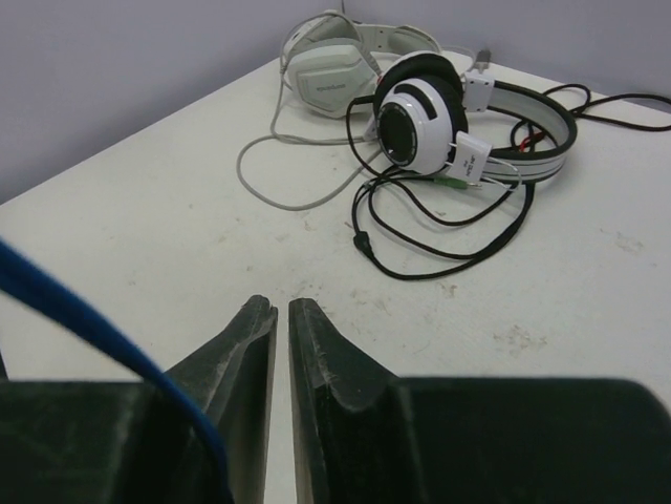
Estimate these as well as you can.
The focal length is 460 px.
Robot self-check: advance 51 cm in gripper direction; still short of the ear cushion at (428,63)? nope
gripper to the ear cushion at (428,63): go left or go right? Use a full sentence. With respect to the fingers, the ear cushion at (428,63) is located on the right.
